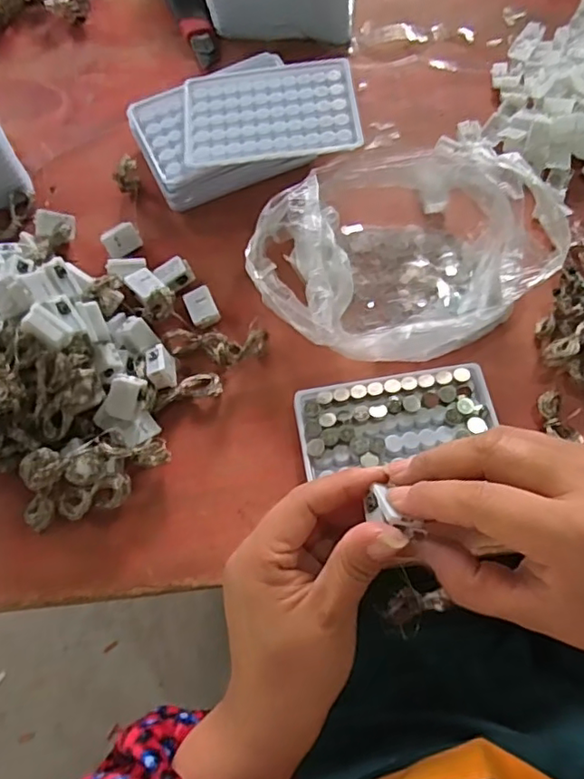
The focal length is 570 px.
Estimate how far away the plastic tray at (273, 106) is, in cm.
43.3
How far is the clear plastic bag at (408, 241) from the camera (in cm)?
41.4
